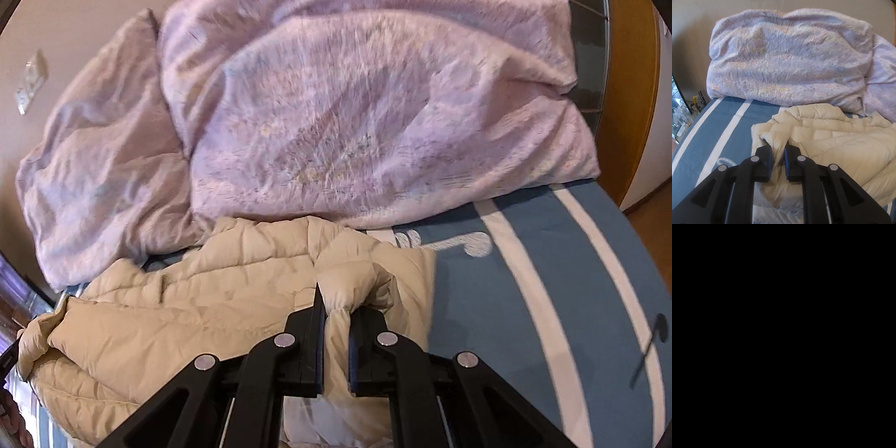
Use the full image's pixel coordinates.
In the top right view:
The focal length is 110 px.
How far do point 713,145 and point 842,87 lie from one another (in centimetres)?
42.1

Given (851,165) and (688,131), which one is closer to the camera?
(851,165)

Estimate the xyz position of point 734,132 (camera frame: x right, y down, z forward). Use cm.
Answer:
(-13.7, 5.8, 26.7)

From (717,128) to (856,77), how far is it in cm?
47.2

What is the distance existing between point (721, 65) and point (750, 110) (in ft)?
0.676

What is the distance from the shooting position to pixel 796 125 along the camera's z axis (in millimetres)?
249

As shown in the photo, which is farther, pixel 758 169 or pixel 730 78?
pixel 730 78

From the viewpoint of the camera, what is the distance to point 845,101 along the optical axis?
0.308m

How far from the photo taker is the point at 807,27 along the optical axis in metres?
0.231

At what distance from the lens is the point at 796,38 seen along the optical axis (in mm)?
245

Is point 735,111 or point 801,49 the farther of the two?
point 735,111

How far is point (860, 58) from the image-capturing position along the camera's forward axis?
24.5 cm

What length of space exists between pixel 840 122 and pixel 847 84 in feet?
0.441

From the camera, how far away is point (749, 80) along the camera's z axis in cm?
32.4

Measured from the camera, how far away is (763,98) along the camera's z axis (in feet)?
1.095

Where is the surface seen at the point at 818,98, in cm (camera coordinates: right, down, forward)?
(10.6, -3.9, 30.9)

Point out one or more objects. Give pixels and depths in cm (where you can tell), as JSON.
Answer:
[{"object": "cream quilted puffer jacket", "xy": [839, 143]}, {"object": "large crumpled lilac duvet", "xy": [787, 60], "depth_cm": 29.0}, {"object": "cluttered glass stand", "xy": [673, 119]}]

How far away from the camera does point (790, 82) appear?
1.058 ft
